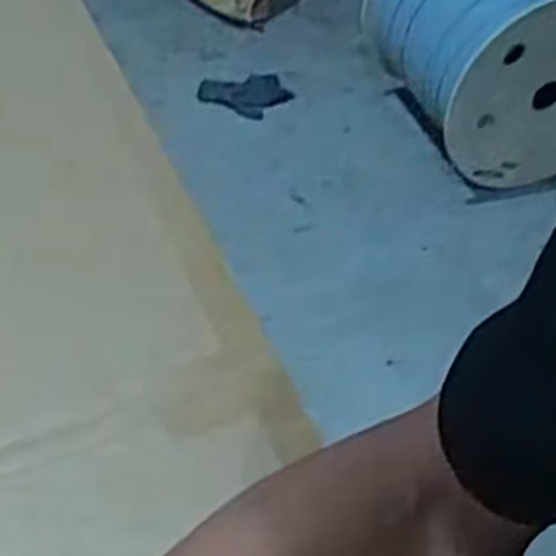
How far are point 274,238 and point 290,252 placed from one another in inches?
1.31

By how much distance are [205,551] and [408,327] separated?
116.2 cm

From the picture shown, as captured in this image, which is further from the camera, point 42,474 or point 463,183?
point 463,183

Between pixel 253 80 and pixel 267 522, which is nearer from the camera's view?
pixel 267 522

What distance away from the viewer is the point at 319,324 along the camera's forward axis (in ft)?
5.09

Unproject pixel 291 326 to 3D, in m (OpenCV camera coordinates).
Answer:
(0.020, 0.071, 1.549)

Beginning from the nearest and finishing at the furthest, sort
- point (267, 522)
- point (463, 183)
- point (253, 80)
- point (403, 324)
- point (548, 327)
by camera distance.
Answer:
point (548, 327) → point (267, 522) → point (403, 324) → point (463, 183) → point (253, 80)

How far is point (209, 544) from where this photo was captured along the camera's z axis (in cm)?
39.3

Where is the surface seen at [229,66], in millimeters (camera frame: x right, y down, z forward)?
(-86, -378, 1924)

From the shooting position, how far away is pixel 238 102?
1.87 meters

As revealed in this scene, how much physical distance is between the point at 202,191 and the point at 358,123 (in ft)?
1.08

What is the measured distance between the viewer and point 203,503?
1.627 feet

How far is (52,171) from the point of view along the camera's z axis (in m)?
0.62

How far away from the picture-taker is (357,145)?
1786mm

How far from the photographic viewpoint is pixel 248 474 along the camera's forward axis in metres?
0.50

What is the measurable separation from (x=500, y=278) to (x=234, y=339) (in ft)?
3.68

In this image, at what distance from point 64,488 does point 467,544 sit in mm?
198

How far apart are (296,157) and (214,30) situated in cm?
40.7

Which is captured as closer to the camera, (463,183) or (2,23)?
(2,23)

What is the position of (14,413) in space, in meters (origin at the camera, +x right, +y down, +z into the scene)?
(-0.131, 0.068, 0.525)

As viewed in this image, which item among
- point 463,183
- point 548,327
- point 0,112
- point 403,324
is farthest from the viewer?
point 463,183

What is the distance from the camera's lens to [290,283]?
1.60m

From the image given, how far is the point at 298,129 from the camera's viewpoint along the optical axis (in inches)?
71.97
